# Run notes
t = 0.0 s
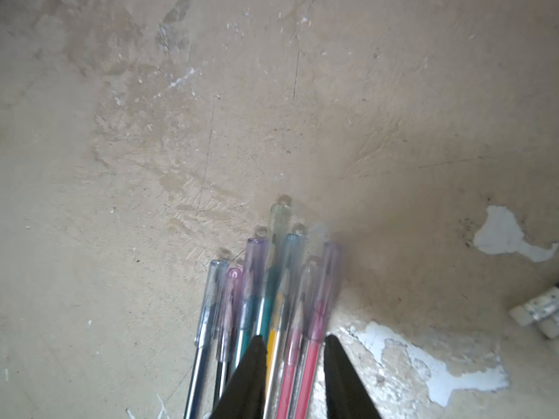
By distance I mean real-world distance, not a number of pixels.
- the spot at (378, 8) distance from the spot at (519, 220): 11.8 centimetres
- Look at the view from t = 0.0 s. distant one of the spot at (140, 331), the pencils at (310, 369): the spot at (140, 331)
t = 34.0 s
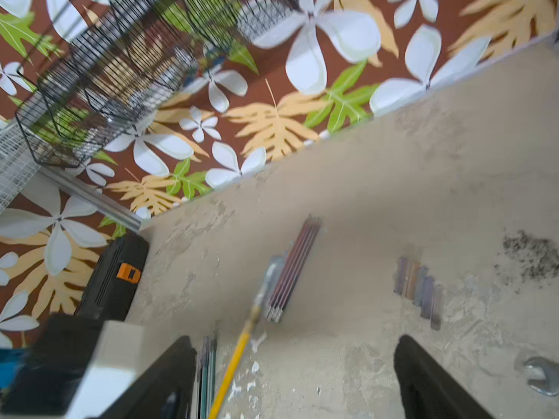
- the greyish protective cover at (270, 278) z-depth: 48.0 centimetres
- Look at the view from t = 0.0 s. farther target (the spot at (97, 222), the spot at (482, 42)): the spot at (97, 222)
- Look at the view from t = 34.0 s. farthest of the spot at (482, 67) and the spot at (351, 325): the spot at (482, 67)
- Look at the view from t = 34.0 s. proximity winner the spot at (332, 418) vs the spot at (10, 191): the spot at (332, 418)
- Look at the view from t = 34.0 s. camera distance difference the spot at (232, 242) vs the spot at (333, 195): 10.0 centimetres
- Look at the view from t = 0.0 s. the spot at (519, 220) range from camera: 10.8 centimetres
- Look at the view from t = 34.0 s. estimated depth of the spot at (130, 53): 52.0 centimetres
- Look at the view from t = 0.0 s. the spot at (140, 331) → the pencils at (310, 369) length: 11.7 centimetres
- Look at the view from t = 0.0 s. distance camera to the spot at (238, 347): 14.5 centimetres
